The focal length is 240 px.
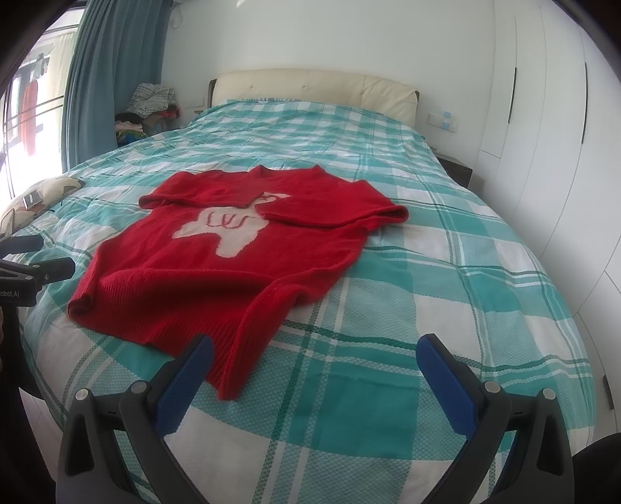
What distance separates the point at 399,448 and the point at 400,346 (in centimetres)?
8.8

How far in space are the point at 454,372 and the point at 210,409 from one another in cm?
15.4

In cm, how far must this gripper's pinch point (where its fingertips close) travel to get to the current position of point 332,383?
5.9

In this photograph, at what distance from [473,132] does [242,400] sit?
7.376 ft

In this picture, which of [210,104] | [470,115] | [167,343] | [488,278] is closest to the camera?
[167,343]

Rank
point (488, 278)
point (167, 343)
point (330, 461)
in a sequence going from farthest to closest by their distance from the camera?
point (488, 278), point (167, 343), point (330, 461)

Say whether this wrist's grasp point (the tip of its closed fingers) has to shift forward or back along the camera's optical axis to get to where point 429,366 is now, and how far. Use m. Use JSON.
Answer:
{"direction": "back", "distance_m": 0.039}

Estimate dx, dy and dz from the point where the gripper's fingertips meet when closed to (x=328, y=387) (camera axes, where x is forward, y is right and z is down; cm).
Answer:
(2.9, 1.0, 5.1)

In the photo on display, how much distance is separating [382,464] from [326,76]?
194.6 cm

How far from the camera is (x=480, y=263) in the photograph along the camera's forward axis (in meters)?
0.296

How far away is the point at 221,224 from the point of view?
0.311 metres

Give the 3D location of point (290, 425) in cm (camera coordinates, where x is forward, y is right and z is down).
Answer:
(13.8, -1.5, 10.8)

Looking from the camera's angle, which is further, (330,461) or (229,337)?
(229,337)

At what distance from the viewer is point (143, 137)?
1.576 m

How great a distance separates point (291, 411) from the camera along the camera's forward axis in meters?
0.145

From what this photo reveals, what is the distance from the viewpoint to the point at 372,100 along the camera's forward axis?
53.49 inches

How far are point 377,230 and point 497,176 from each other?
1639mm

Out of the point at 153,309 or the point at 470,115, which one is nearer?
the point at 153,309

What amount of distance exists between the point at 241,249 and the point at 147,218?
21.3 cm

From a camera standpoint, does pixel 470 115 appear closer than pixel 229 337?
No

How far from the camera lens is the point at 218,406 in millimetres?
140

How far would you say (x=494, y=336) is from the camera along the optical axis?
19.9 cm

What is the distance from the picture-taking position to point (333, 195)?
0.407 m

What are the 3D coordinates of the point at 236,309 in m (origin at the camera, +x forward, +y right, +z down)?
(0.188, -0.063, 0.035)

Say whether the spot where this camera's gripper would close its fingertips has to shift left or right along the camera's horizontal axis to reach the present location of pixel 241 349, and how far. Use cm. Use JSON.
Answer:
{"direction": "left", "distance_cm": 4.9}

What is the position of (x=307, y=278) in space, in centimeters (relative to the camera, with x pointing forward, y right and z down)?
(22.4, -0.5, 1.0)

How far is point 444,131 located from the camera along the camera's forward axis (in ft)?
4.927
